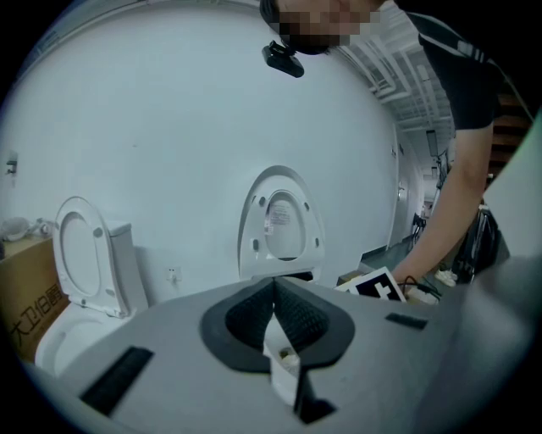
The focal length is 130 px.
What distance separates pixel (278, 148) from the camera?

0.607 meters

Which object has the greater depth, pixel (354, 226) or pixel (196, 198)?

pixel (354, 226)

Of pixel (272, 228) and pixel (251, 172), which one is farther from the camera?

pixel (251, 172)

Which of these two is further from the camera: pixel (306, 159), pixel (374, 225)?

pixel (374, 225)

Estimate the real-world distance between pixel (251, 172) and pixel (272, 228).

0.287 meters

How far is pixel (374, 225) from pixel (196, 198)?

1.360 meters

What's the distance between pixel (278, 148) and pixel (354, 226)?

0.774 meters

